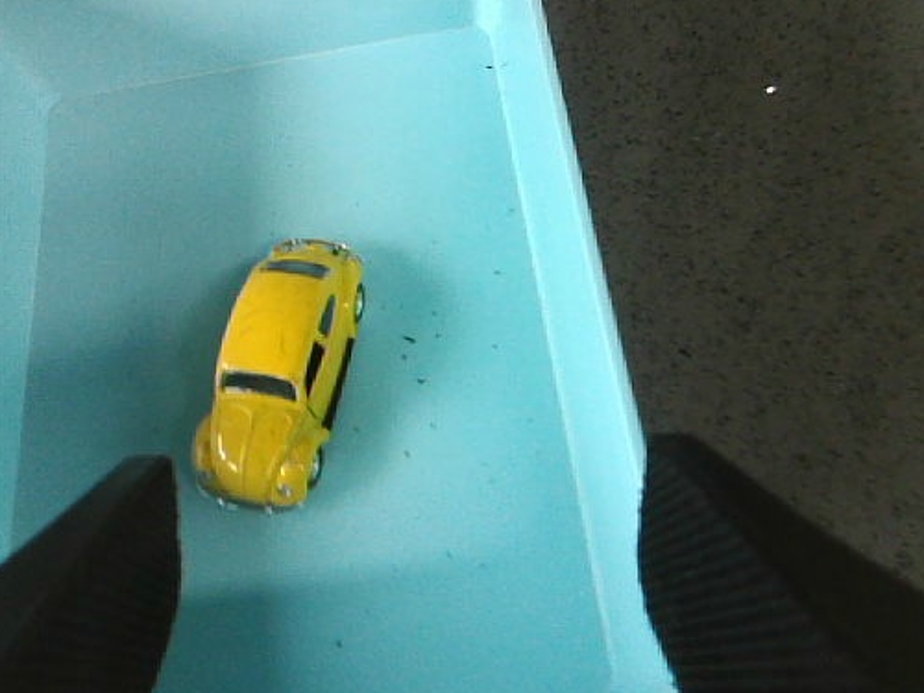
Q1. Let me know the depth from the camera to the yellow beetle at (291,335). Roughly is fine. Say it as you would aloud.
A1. thirty-three centimetres

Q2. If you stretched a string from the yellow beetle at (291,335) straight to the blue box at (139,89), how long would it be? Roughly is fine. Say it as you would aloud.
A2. eighteen centimetres

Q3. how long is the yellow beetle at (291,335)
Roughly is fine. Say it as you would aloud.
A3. eleven centimetres

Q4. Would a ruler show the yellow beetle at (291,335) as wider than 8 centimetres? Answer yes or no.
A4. no

